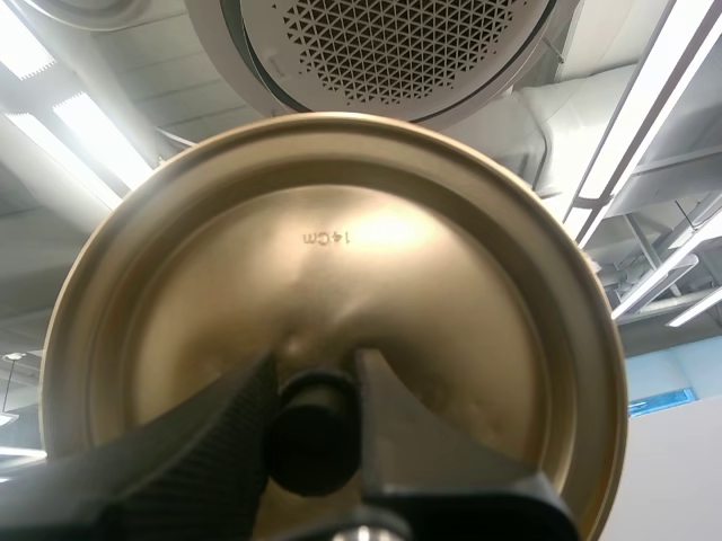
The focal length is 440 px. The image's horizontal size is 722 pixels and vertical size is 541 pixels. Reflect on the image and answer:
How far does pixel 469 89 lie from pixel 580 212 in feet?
4.005

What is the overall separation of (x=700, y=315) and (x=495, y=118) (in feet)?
15.701

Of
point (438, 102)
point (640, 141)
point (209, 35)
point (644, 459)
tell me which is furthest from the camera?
point (640, 141)

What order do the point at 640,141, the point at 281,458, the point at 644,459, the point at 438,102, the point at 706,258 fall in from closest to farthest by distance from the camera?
1. the point at 281,458
2. the point at 644,459
3. the point at 438,102
4. the point at 640,141
5. the point at 706,258

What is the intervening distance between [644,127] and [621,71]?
0.540m

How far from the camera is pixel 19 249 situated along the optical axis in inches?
87.39

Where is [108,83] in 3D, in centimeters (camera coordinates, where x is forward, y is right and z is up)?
(181.3, -108.7, 77.5)

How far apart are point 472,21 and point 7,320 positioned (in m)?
3.116

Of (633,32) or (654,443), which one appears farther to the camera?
(633,32)

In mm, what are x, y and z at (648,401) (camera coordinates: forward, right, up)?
(4793, 3079, -1467)

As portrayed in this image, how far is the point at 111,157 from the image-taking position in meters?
1.585

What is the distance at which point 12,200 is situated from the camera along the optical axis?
1.963m

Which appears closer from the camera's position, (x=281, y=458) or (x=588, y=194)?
(x=281, y=458)

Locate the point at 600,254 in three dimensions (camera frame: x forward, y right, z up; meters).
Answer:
(4.087, 2.170, 0.141)

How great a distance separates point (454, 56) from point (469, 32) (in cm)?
7.6

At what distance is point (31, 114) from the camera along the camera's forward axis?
4.442 feet

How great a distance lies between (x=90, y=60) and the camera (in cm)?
169.2

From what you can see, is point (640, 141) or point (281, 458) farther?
point (640, 141)

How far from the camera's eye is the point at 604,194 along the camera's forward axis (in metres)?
2.012

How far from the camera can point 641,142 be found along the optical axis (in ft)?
5.538

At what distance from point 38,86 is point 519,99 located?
1.783 meters

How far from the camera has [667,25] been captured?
1240 mm

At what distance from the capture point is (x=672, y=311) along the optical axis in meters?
4.913
